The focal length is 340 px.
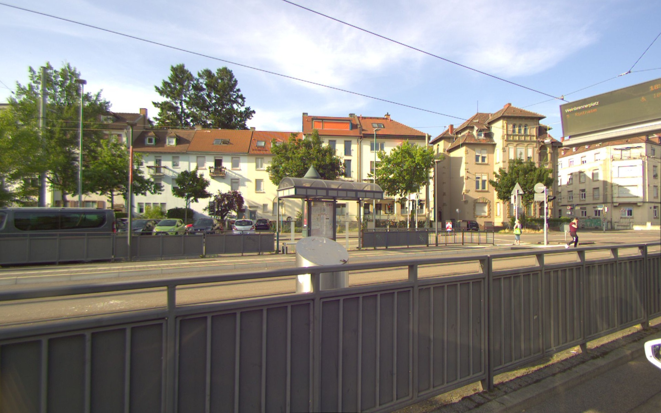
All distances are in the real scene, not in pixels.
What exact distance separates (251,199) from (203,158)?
8.19 m

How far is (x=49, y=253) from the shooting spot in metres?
10.4

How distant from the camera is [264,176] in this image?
46947 mm

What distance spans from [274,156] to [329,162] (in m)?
6.55

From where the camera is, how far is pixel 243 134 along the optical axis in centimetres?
4972

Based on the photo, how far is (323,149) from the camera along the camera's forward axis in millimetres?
37048

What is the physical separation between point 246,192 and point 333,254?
36403 millimetres

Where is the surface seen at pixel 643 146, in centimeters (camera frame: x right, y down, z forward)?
(5398, -1036, 5882)

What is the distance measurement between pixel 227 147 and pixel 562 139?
44696 millimetres

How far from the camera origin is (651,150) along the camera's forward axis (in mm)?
59911

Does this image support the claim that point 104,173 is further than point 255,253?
Yes

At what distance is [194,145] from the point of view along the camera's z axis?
4630 centimetres

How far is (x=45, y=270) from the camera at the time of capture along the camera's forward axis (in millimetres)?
8459

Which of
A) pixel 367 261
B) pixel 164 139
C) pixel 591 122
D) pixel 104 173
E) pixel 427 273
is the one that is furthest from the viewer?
pixel 164 139

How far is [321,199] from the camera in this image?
15271 millimetres

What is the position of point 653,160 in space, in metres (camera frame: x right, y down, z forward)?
(56.63, -8.27, 59.84)

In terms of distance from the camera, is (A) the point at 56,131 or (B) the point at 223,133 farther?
(B) the point at 223,133

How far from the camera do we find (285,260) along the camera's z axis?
1118 cm

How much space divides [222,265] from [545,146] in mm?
53386

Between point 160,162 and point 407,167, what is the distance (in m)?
32.3

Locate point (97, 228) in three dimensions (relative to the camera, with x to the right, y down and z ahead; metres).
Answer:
(-8.51, 0.67, 12.26)

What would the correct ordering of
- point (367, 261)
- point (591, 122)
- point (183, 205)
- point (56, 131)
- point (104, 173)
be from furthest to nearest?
1. point (183, 205)
2. point (56, 131)
3. point (104, 173)
4. point (367, 261)
5. point (591, 122)

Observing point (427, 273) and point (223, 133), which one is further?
point (223, 133)
